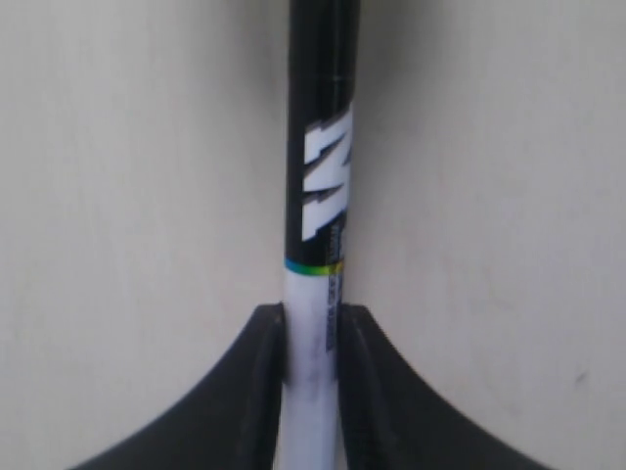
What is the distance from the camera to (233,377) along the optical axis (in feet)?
0.271

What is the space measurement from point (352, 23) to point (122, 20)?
0.229 ft

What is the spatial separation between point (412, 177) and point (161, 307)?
0.081 metres

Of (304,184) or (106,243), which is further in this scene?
(106,243)

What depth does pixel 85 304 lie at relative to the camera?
0.145 m

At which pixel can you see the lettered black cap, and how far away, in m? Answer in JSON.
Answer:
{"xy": [322, 186], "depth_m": 0.094}

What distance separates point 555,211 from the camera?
12.3cm

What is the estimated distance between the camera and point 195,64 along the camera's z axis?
0.126m

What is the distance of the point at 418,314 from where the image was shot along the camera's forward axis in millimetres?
133

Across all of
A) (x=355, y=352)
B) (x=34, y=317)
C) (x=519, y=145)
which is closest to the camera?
(x=355, y=352)

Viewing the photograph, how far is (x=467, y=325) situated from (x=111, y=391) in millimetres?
109

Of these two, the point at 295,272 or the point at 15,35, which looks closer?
the point at 295,272

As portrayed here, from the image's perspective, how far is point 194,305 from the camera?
14.1 cm

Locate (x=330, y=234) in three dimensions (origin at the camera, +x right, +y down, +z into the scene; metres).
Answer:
(0.004, 0.004, 0.097)

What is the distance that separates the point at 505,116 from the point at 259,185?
65 millimetres

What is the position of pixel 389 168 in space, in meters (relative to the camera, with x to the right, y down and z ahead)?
(0.021, -0.012, 0.126)

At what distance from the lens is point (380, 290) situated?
13.3cm

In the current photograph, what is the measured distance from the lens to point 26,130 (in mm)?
136
